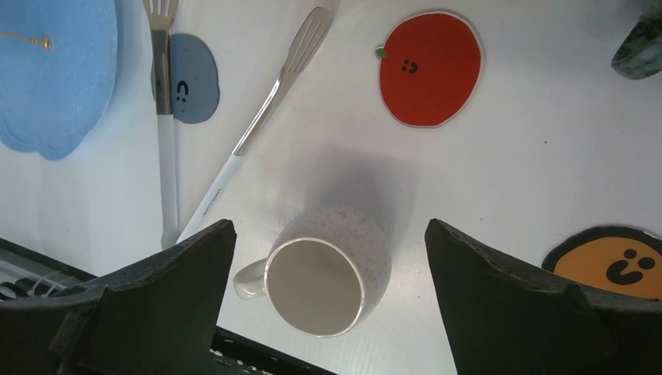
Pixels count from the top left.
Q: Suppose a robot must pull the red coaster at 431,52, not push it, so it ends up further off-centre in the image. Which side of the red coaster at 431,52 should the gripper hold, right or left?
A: right
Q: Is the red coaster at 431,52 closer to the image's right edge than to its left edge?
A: yes
